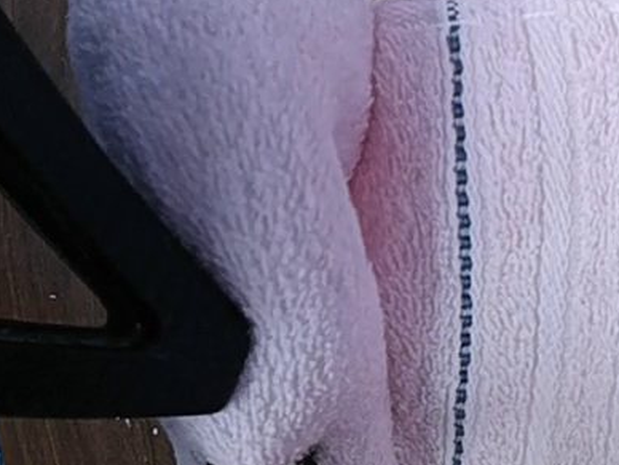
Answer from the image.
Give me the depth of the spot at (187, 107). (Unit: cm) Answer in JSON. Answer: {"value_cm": 6.8}
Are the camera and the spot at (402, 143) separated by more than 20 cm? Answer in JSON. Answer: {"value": false}
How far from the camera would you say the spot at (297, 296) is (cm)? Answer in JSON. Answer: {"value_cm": 7.4}
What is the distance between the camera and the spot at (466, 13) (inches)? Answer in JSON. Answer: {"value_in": 3.7}
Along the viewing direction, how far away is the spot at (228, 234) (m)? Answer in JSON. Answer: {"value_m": 0.071}
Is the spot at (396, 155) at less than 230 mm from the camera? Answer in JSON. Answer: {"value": true}
